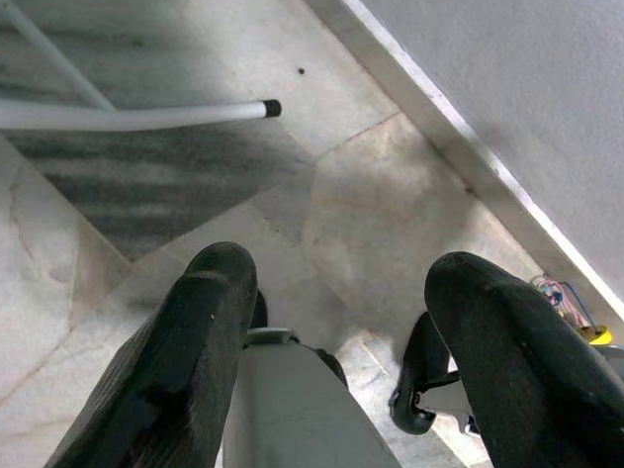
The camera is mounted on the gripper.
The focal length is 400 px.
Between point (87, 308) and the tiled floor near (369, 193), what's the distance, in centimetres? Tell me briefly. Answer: Measured in 3D, the distance from point (87, 308) to the tiled floor near (369, 193) is 46.2 centimeters.
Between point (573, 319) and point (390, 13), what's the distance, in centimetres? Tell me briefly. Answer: Measured in 3D, the distance from point (573, 319) to point (390, 13) is 56.5 centimeters.
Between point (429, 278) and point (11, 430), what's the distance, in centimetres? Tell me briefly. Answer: Measured in 3D, the distance from point (429, 278) to point (11, 430) is 68.0 centimeters.
